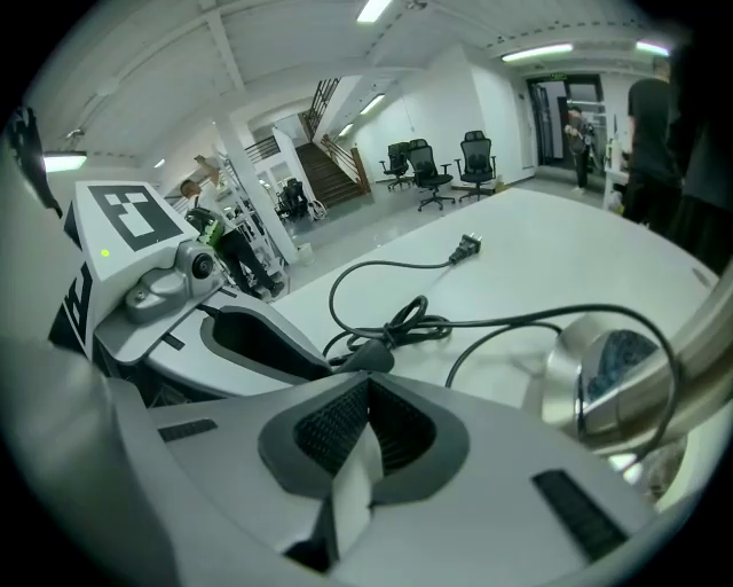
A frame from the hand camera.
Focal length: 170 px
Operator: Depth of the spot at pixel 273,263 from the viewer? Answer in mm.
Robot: 2330 millimetres
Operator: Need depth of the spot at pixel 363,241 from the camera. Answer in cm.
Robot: 243.9 centimetres
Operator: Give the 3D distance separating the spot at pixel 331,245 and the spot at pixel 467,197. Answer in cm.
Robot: 247.9 centimetres
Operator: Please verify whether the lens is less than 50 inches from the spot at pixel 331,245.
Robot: nope
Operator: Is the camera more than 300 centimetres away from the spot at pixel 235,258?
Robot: nope
